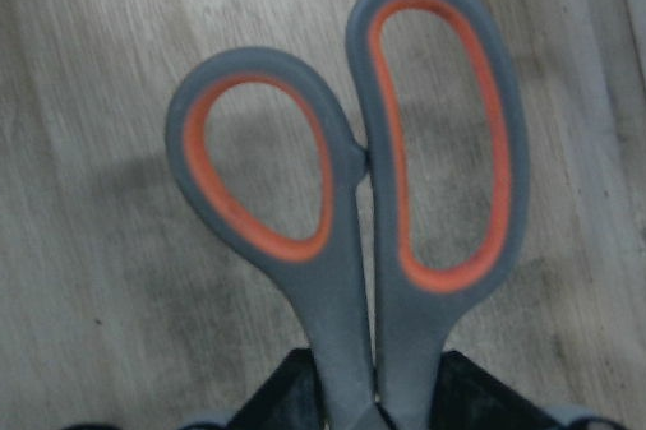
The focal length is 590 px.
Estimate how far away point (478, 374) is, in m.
0.133
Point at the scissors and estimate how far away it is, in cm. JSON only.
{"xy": [375, 401], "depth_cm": 12.9}
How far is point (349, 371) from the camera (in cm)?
12.7
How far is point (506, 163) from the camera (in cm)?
12.7
